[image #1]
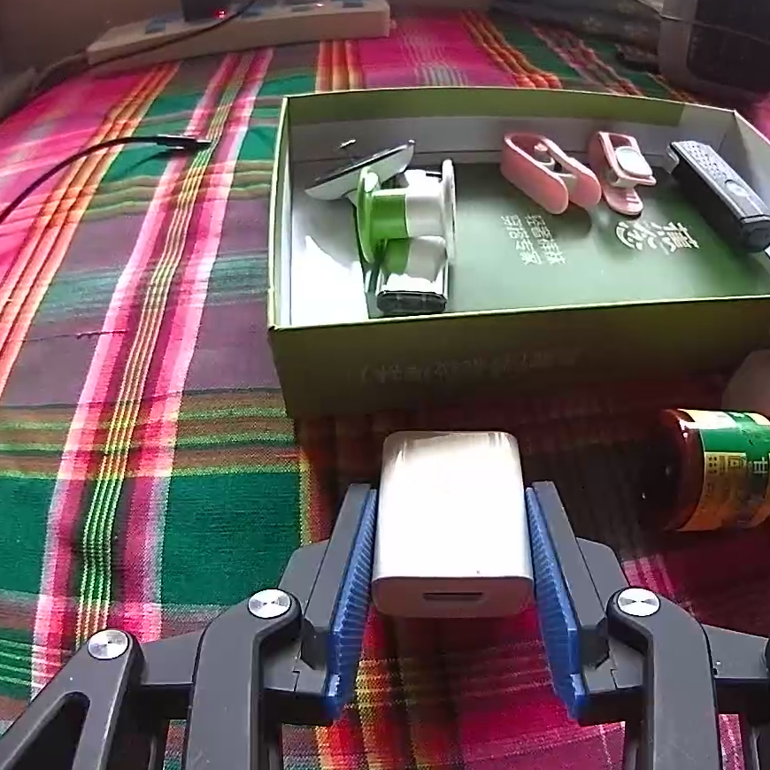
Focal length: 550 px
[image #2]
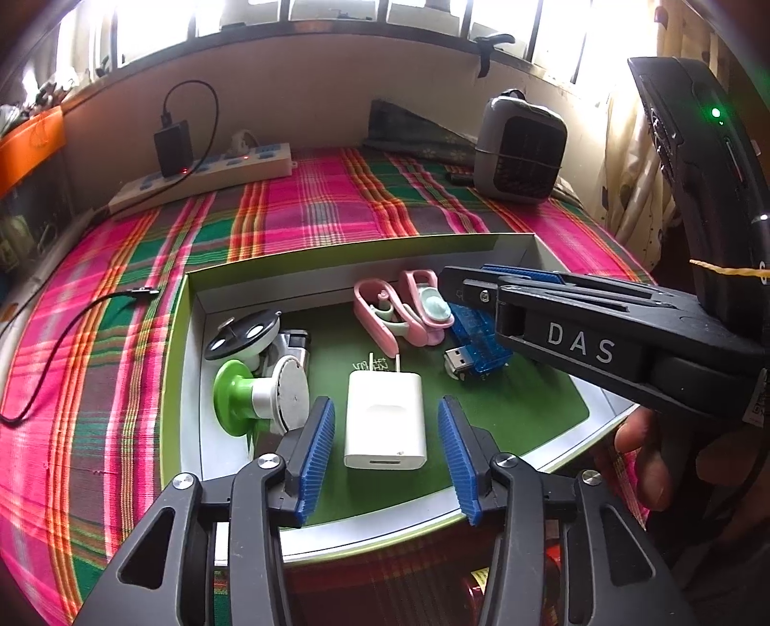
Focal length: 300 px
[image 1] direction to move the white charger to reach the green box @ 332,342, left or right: left
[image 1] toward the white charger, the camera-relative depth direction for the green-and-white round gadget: closer
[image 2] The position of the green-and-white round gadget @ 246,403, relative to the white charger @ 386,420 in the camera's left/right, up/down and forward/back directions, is 0.055m to the left, 0.008m up and 0.010m back.
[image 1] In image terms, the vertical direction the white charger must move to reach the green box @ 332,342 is up.
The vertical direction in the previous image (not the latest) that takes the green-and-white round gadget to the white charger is down.
